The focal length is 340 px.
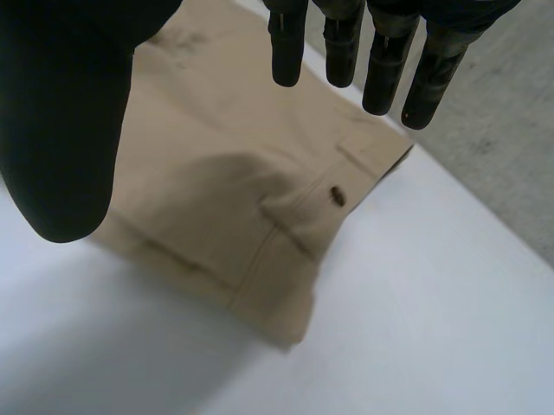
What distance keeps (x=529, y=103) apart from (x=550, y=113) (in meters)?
0.033

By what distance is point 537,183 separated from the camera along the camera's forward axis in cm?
55.1

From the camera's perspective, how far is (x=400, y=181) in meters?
0.516

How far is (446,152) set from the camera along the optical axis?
0.625m

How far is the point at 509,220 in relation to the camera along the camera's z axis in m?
0.585

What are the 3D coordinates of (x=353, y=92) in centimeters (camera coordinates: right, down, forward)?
(15.6, -21.9, 66.5)

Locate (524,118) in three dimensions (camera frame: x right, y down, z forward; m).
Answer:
(0.403, -0.140, 0.544)

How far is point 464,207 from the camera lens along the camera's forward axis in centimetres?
55.7

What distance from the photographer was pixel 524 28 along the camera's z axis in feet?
1.711

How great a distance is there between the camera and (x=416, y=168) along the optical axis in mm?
564

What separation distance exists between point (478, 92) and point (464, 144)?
89 millimetres

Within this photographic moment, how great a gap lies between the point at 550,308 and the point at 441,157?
29.0cm

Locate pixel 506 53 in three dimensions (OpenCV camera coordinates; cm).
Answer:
(37.2, -24.3, 54.0)

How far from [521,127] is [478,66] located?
4.88 inches

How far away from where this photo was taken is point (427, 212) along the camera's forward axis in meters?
0.498

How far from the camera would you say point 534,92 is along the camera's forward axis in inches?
20.86

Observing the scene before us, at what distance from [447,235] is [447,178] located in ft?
0.529

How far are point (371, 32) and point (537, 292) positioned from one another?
0.531 metres
